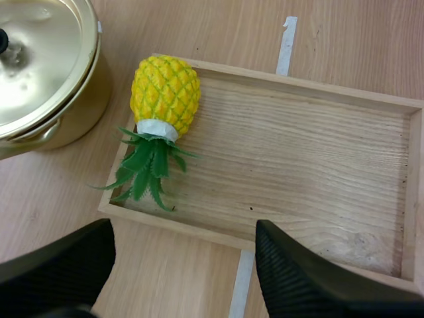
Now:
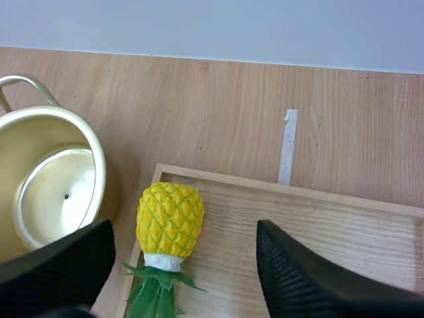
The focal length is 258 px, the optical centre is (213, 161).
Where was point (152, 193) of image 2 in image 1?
[149, 61]
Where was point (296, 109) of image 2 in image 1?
[296, 17]
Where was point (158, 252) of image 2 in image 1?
[153, 117]
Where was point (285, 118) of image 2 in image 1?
[284, 25]
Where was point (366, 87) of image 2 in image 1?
[365, 0]
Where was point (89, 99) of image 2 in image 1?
out of view
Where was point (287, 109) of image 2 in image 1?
[287, 16]
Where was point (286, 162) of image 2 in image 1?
[283, 64]
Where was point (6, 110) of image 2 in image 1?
out of view
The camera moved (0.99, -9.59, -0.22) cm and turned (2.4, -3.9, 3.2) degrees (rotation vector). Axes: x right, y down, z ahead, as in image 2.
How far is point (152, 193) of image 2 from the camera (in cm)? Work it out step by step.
Same point in image 1: (149, 61)
Lens distortion: small
Corrected for the turn = (149, 61) rotated by (-2.4, 3.9, -3.2) degrees = (163, 78)
Disparity in y = 78 - 193 = -115 px
Pixels from centre = 78 - 161 = -83 px
Depth = (focal length * move down - pixels from centre * move ahead) / disparity = (258 * (-9.59) - (-83) * (-0.22)) / (-115) = (-2474.22 - 18.26) / (-115) = -2492.48 / (-115) = 21.7 cm
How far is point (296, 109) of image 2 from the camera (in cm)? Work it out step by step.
Same point in image 1: (296, 17)
Lens distortion: small
Corrected for the turn = (296, 17) rotated by (-2.4, 3.9, -3.2) degrees = (306, 23)
Disparity in y = 23 - 109 = -86 px
Pixels from centre = 23 - 161 = -138 px
Depth = (focal length * move down - pixels from centre * move ahead) / disparity = (258 * (-9.59) - (-138) * (-0.22)) / (-86) = (-2474.22 - 30.36) / (-86) = -2504.58 / (-86) = 29.1 cm
